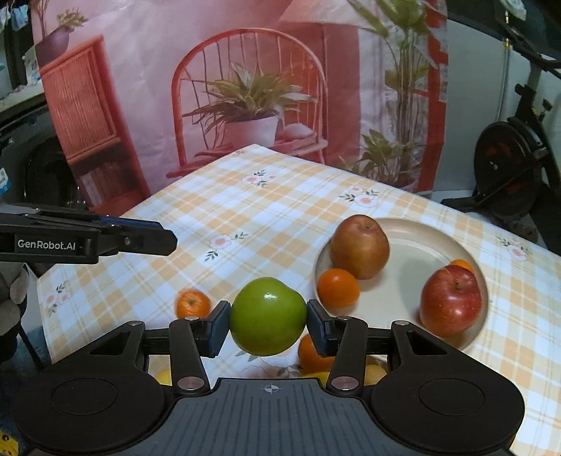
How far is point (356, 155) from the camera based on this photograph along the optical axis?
2.520ft

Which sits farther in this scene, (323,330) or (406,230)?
(406,230)

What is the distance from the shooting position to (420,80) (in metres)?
0.617

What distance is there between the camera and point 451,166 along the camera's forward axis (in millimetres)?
1155

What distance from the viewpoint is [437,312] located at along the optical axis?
0.177m

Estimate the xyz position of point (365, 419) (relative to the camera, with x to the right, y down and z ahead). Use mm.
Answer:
(21, 37, 44)

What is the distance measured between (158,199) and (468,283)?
1.659 ft

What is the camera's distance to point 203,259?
0.332 metres

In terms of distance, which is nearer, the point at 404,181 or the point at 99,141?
the point at 99,141

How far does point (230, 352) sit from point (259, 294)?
13.2cm

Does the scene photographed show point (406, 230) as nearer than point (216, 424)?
No

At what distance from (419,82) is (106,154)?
0.967m

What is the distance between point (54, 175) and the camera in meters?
0.806

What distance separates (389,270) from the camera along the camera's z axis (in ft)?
0.889

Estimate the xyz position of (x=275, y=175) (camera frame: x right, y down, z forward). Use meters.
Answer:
(0.015, -0.134, 0.489)

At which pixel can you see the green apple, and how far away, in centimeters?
(267, 316), 12.0 centimeters

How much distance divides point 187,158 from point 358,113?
20.22 inches

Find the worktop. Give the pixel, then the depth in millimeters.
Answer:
(281,210), 393 millimeters

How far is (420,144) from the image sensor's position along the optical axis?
76.4 cm

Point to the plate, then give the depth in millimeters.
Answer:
[414, 235], 292 millimeters
